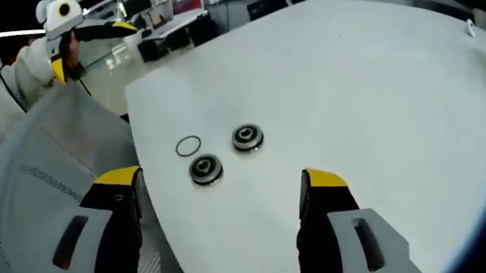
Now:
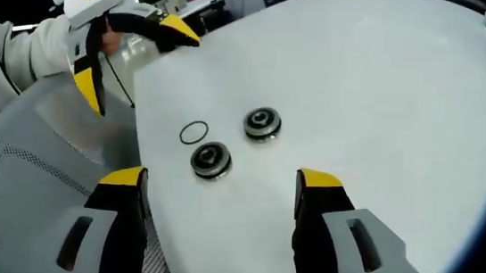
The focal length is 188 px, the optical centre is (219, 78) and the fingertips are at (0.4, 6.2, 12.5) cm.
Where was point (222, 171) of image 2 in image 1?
[216, 178]
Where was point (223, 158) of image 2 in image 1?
[216, 168]
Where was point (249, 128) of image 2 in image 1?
[236, 142]
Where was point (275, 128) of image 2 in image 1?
[258, 141]
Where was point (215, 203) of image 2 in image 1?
[213, 207]
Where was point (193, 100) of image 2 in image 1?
[184, 116]
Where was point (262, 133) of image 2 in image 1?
[248, 146]
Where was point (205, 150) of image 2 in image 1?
[200, 161]
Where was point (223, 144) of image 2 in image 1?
[215, 156]
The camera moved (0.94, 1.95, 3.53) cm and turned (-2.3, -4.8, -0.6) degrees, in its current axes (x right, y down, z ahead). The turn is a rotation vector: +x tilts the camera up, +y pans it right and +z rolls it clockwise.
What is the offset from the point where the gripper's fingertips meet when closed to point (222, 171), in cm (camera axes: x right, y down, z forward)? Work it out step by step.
Match in image 1: (216, 178)
Lens distortion: too large to triangulate
Depth by eye ≈ 17.2 cm
Right of the camera ≈ 0.3 cm
Down from the camera ≈ 9.2 cm
From the fingertips = (right, down, depth) - fingertips = (0.3, 9.2, 17.2) - (0.4, 6.2, 12.5) = (-0.1, 3.0, 4.7) cm
Would closing now pinch that exact spot? no
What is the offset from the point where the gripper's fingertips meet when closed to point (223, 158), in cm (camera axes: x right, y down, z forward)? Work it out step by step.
Match in image 1: (216, 168)
Lens distortion: small
With the camera's turn undone = (216, 168) rotated by (2.3, 4.8, 0.6) degrees = (231, 159)
Shift in x = 231 - 223 = 8 px, too small to triangulate
Depth by eye ≈ 17.5 cm
Right of the camera ≈ 0.4 cm
Down from the camera ≈ 7.9 cm
From the fingertips = (right, down, depth) - fingertips = (0.4, 7.9, 17.5) - (0.4, 6.2, 12.5) = (0.0, 1.7, 5.0) cm
Would closing now pinch that exact spot? no
